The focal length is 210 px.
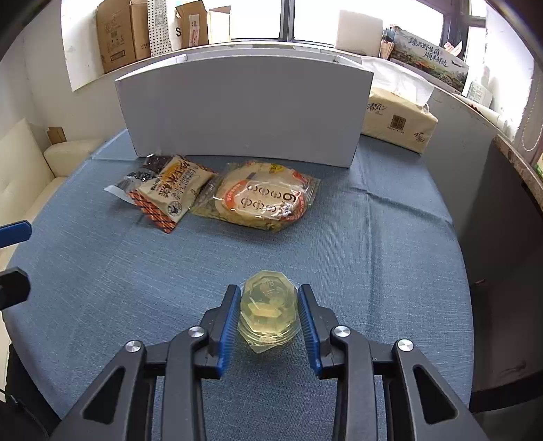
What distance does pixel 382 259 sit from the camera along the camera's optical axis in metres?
0.158

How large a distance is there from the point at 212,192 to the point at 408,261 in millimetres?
183

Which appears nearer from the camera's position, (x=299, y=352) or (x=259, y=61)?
(x=299, y=352)

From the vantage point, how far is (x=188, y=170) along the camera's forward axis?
195 mm

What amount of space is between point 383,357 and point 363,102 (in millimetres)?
212

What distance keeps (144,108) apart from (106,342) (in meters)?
0.243

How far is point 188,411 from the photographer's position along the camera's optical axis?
37 mm

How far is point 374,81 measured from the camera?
0.272 meters

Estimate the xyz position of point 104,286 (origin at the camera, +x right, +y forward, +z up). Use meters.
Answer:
(-0.138, 0.130, -0.051)

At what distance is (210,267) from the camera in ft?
0.491

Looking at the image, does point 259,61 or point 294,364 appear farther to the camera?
point 259,61

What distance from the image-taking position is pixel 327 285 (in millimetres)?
144

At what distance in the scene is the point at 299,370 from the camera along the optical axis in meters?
0.104

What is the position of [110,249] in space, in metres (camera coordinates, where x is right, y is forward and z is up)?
(-0.146, 0.153, -0.024)

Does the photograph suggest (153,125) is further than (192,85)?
Yes

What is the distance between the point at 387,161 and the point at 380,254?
167 millimetres

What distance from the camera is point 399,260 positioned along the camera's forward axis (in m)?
0.158
